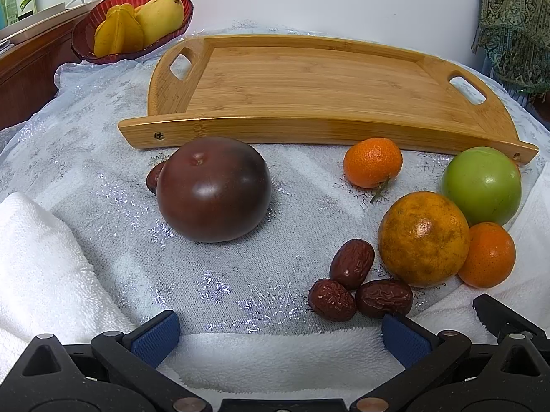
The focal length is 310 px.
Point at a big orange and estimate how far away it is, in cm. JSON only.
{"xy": [424, 237], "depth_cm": 14.3}
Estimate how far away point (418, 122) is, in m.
0.218
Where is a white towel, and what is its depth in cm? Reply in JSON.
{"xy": [284, 352], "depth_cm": 14.3}
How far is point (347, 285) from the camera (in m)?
0.159
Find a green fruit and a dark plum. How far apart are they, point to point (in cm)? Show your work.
Green fruit: at (483, 185), depth ≈ 16.4 cm
Dark plum: at (213, 189), depth ≈ 15.3 cm
Gap in the image plane ≈ 16.1 cm
Depth gap = 16.4 - 15.3 = 1.1 cm
Straight-line distance = √(gap in the image plane² + depth gap²) = √(16.1² + 1.1²) = 16.1 cm
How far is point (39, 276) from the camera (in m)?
0.124
